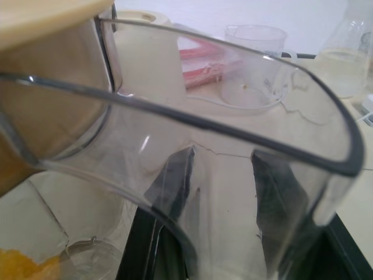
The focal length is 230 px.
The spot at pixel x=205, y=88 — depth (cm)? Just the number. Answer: 35.2
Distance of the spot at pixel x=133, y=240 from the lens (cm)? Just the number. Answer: 6.1
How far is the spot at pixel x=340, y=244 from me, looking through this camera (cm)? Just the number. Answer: 6.2
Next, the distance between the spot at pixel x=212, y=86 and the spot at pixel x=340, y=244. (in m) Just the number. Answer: 0.314
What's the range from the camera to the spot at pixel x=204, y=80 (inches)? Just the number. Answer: 14.0
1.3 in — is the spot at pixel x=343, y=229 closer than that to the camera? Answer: no
